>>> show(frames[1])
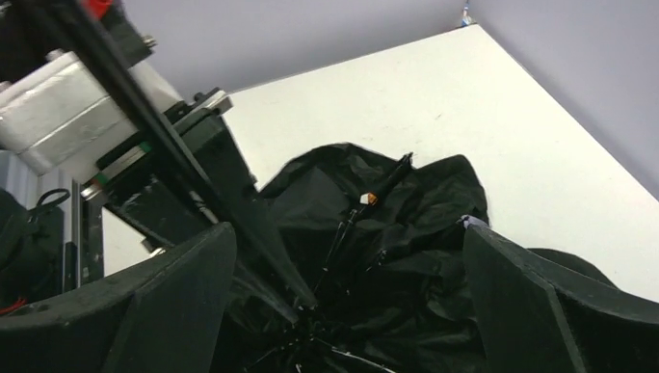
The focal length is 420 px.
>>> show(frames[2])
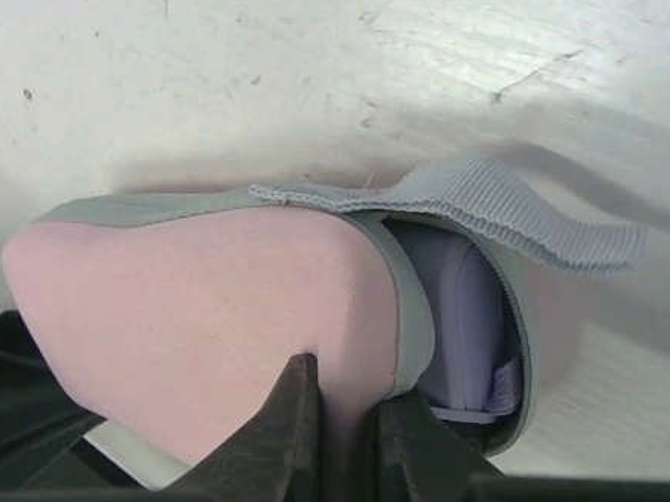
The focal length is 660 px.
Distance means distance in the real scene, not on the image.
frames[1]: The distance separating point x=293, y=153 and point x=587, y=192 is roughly 416 mm.
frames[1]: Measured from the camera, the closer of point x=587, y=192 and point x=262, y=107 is point x=587, y=192.
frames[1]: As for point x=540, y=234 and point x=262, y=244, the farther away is point x=540, y=234.
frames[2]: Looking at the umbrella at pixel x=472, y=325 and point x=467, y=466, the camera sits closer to point x=467, y=466.
